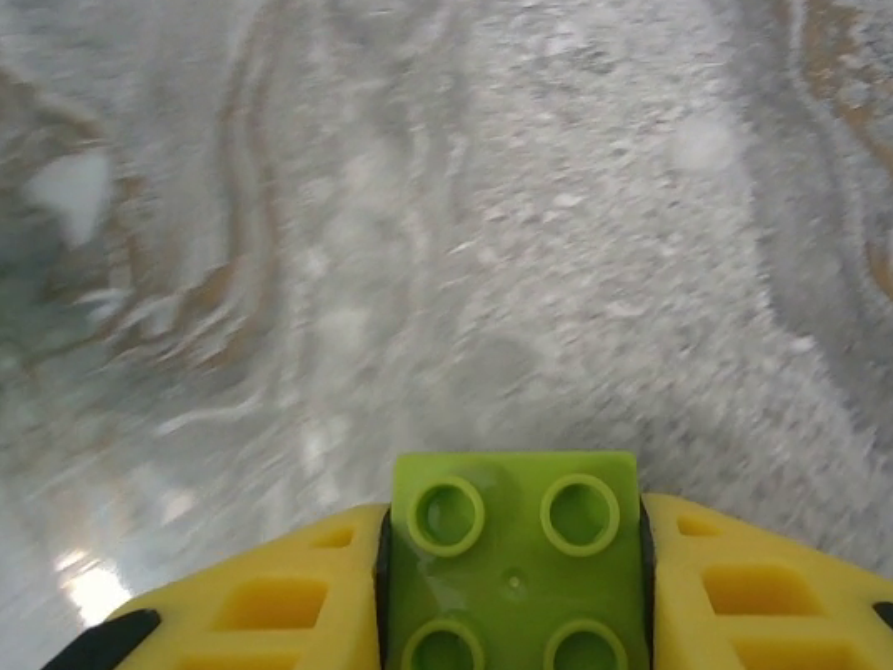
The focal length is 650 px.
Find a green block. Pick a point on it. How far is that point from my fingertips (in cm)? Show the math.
Where the fingertips would meet: at (512, 535), depth ≈ 9.3 cm
Green block: at (515, 584), depth ≈ 7.6 cm
Forward = object depth - fingertip depth = 7.6 - 9.3 = -1.7 cm
Right of the fingertips ≈ 0.0 cm
Down from the fingertips ≈ -0.1 cm
Total distance = √(forward² + right² + down²) = √((-1.7)² + 0.0² + (-0.1)²) = 1.7 cm
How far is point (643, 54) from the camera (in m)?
0.126
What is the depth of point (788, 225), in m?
0.113
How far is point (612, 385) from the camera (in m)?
0.109
